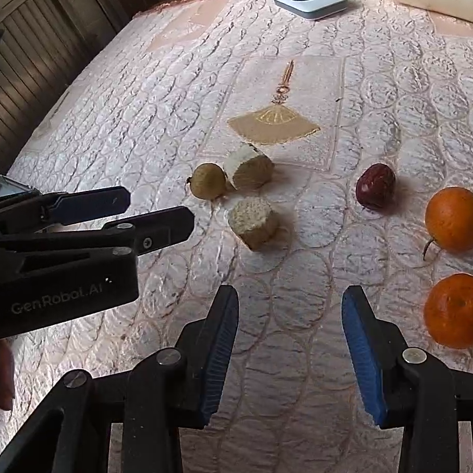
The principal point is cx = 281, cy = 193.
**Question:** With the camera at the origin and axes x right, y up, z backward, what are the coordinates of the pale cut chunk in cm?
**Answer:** (-2.0, 2.9, -19.4)

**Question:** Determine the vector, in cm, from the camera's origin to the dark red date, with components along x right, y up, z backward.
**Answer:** (5.1, 1.5, -17.1)

